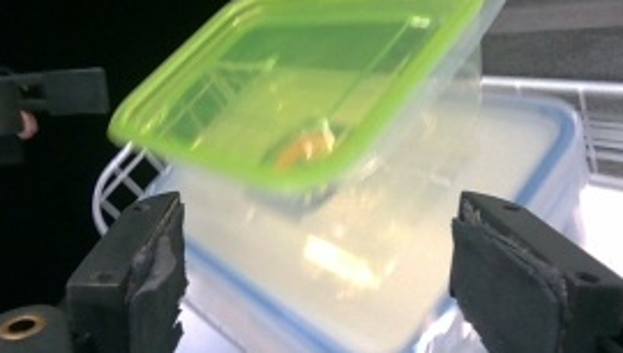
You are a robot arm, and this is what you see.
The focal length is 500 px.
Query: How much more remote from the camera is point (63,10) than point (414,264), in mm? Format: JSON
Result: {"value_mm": 841}
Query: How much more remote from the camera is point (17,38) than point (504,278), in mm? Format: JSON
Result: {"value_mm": 873}
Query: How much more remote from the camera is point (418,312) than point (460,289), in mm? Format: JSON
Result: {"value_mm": 51}
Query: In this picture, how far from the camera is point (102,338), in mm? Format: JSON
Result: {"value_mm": 69}
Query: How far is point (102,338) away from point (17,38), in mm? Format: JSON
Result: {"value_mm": 1089}
